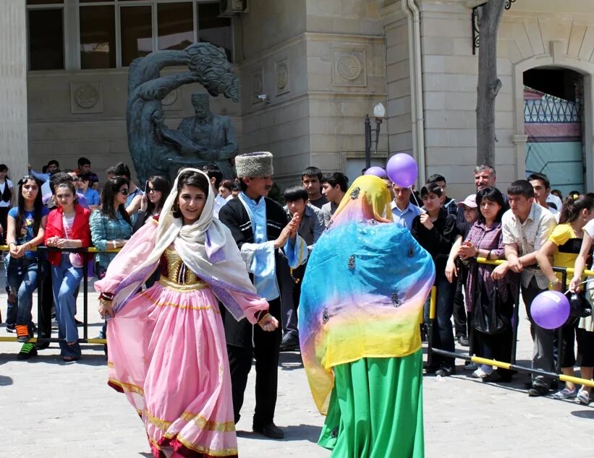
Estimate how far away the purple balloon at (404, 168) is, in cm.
788.3
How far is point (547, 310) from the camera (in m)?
6.574
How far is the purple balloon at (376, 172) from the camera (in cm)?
846.1
